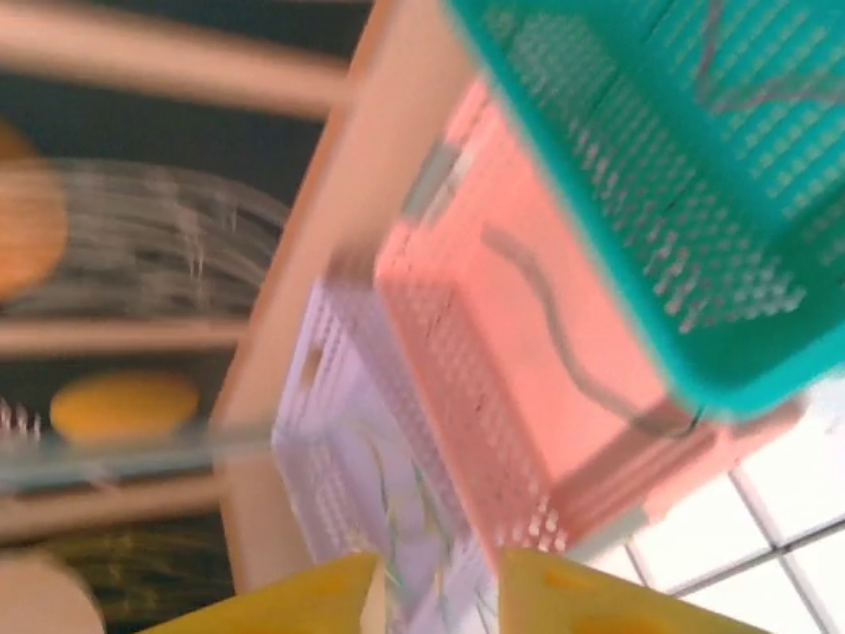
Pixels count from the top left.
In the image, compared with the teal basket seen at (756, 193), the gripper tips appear lower.
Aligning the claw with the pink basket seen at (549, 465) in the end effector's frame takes 3.5 inches to the right and 9.0 inches down.
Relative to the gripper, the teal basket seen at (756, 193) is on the right.
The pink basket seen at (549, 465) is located 16.3 inches from the end effector's fingertips.
